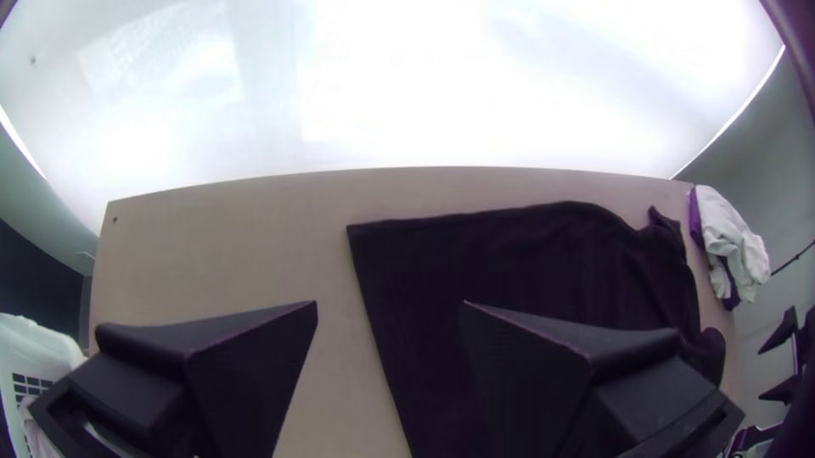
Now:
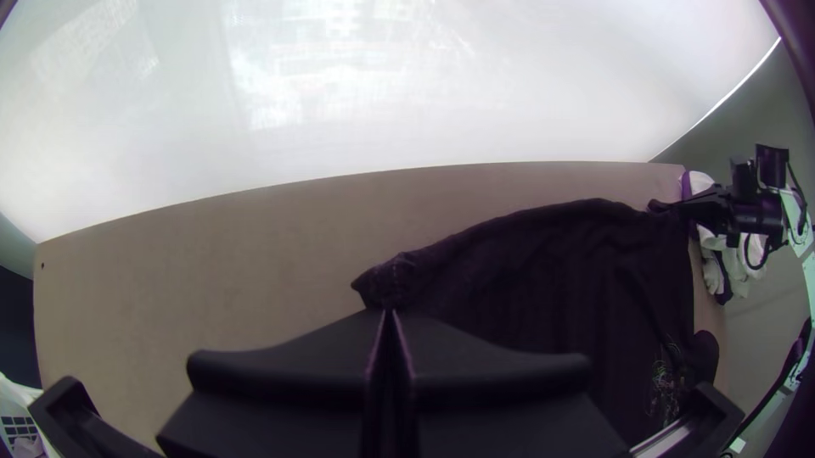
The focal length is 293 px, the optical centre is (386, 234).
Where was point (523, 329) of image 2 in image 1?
[549, 292]
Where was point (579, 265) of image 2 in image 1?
[592, 249]
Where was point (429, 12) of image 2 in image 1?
[474, 47]
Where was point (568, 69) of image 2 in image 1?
[584, 95]
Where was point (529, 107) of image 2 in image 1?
[552, 128]
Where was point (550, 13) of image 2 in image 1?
[568, 48]
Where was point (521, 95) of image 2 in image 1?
[545, 118]
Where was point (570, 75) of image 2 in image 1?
[586, 100]
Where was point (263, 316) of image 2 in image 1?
[350, 263]
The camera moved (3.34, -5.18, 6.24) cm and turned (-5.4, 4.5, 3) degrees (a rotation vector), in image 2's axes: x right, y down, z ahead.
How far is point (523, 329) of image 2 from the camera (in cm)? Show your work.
Match in image 1: (549, 292)
Lens distortion: too large to triangulate
Depth by eye ≈ 20.9 cm
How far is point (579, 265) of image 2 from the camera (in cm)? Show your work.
Match in image 1: (592, 249)
Lens distortion: too large to triangulate
Depth by eye ≈ 23.9 cm
